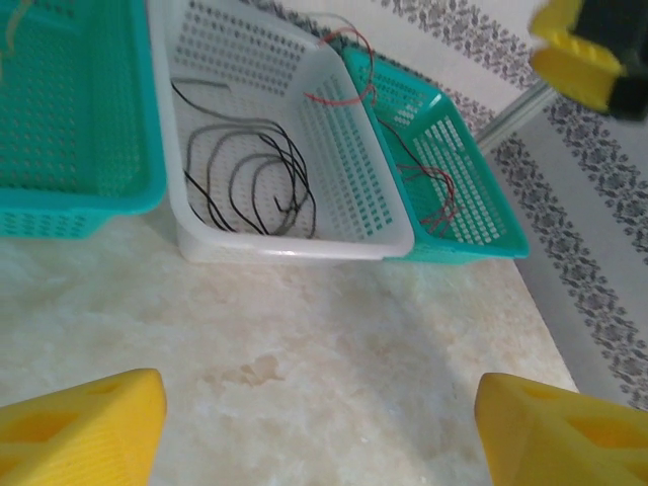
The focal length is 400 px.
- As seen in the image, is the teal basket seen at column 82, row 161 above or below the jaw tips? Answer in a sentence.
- The teal basket seen at column 82, row 161 appears above the jaw tips in the image.
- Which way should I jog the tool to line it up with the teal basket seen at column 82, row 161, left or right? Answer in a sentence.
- The teal basket seen at column 82, row 161 lies to the gripper's left.
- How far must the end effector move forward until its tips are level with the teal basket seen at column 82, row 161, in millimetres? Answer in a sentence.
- The axial distance from the jaws to the teal basket seen at column 82, row 161 is 301mm.
